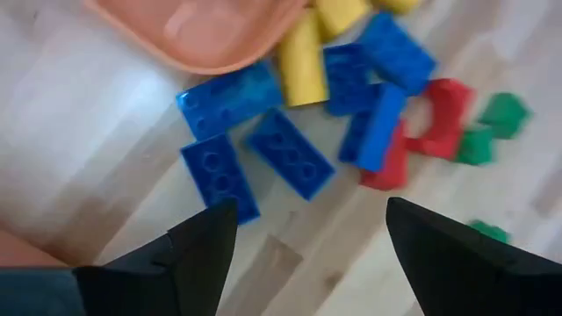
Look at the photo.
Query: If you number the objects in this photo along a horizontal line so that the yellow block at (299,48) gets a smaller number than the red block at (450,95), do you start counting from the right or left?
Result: left
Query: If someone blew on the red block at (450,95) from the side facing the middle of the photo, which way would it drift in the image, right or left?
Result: right
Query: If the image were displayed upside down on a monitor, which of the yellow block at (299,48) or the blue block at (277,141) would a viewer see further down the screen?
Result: the yellow block
